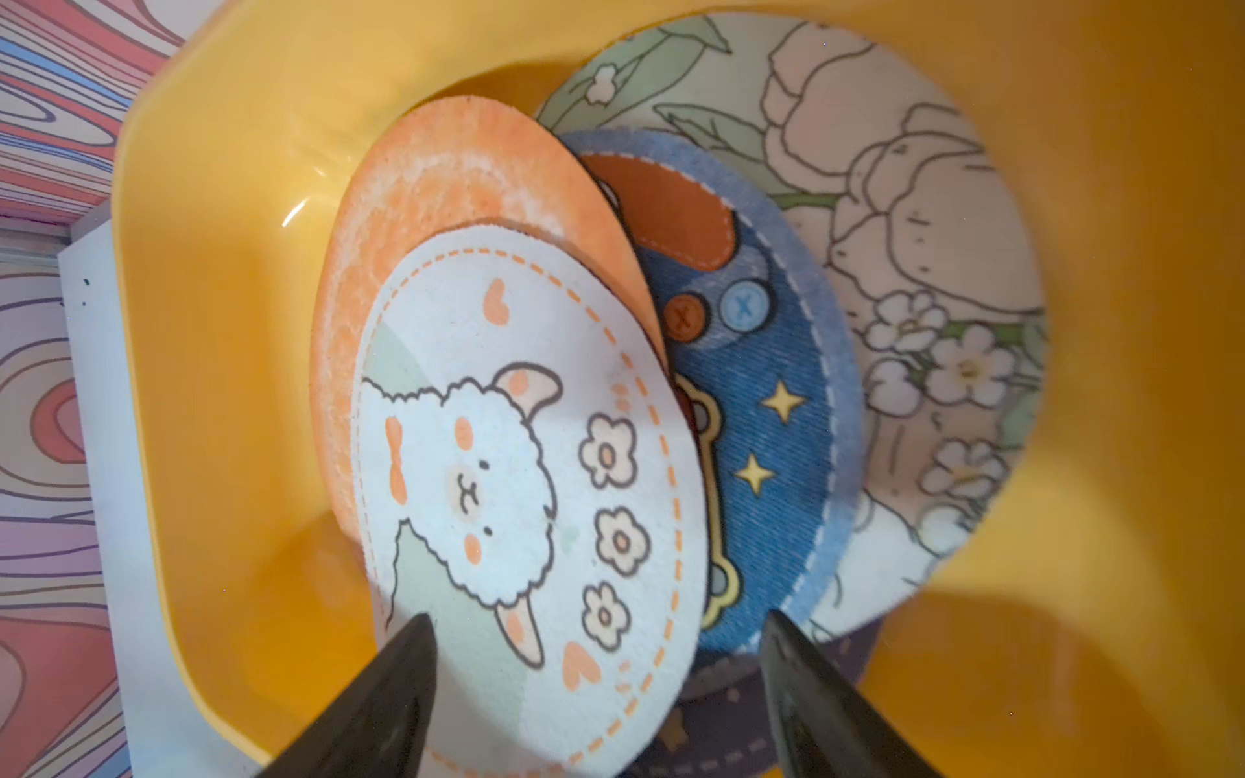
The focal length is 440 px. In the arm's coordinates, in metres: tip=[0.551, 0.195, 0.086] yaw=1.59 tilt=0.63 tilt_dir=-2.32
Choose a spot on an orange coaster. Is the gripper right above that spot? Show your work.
Orange coaster: pixel (464, 163)
Going straight down, the gripper lands at: (656, 583)
Error right in the picture ≈ -0.075 m
Error up in the picture ≈ 0.121 m
Picture right, in the arm's axes = (cos(yaw), sin(yaw)) = (cos(1.59), sin(1.59)) = (-0.019, 1.000)
Picture up, in the arm's axes = (-sin(yaw), cos(yaw)) = (-1.000, -0.019)
Move = error right · picture right + error up · picture up = -0.075 · (-0.019, 1.000) + 0.121 · (-1.000, -0.019) = (-0.120, -0.077) m
Target = tip + move = (0.551, 0.195) + (-0.120, -0.077) = (0.431, 0.118) m
Distance to move = √((-0.120)² + (-0.077)²) = 0.143 m
Lined up (within 0.02 m)? 0.143 ≥ 0.02, so no
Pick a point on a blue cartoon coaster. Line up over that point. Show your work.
Blue cartoon coaster: pixel (767, 379)
Going straight down, the gripper lands at: (656, 583)
Error right in the picture ≈ 0.026 m
Error up in the picture ≈ 0.053 m
Picture right, in the arm's axes = (cos(yaw), sin(yaw)) = (cos(1.59), sin(1.59)) = (-0.019, 1.000)
Picture up, in the arm's axes = (-sin(yaw), cos(yaw)) = (-1.000, -0.019)
Move = error right · picture right + error up · picture up = 0.026 · (-0.019, 1.000) + 0.053 · (-1.000, -0.019) = (-0.053, 0.025) m
Target = tip + move = (0.551, 0.195) + (-0.053, 0.025) = (0.498, 0.220) m
Distance to move = √((-0.053)² + 0.025²) = 0.059 m
Lined up before the move (within 0.02 m)? 0.059 ≥ 0.02, so no
